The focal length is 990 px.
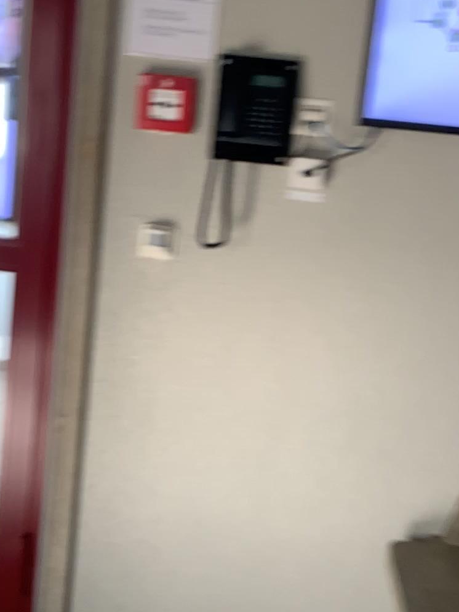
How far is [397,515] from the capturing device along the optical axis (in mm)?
2575

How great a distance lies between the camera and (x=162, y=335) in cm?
254

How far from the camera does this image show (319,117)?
2.42m

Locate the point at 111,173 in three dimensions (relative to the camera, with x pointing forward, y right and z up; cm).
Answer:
(247, -29, 33)

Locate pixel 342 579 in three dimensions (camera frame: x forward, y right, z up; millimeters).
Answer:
(2618, 298, -722)

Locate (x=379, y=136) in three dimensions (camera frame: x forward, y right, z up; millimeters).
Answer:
(2420, 365, 413)

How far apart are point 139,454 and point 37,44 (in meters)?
1.08

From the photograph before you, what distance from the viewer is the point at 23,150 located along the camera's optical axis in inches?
101

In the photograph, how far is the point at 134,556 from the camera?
8.68 ft

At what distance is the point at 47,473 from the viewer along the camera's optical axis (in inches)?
103

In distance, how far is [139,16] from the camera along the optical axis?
240cm

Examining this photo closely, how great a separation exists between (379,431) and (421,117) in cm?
80

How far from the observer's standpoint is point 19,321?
2.61 m

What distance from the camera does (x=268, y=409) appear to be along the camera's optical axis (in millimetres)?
2556
